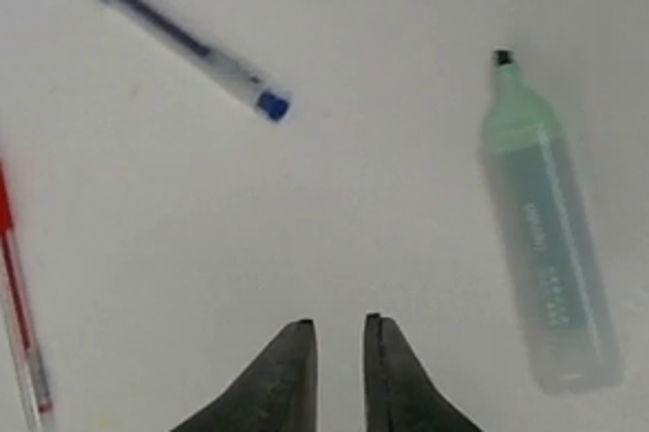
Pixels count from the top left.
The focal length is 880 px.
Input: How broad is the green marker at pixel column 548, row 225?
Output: about 1.0 in
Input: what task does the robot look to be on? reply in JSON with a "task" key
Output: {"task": "probably picking up or sorting pens and markers from a white surface"}
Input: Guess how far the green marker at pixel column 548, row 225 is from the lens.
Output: about 9.9 in
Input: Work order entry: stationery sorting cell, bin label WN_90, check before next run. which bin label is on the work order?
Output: The bin label is WN_90.
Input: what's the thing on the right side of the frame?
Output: It's a green marker or highlighter with its dark tip exposed.
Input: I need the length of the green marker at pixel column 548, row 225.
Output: about 4.1 in
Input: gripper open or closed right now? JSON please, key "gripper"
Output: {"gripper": "open"}
